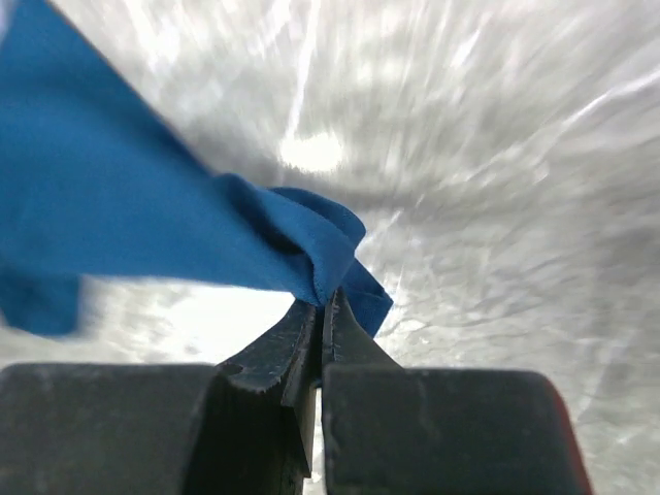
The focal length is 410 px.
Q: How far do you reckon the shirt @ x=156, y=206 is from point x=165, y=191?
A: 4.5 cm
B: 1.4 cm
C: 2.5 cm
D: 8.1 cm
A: B
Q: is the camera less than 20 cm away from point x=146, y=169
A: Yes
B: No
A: B
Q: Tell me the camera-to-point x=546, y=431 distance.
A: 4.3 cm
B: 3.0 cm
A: B
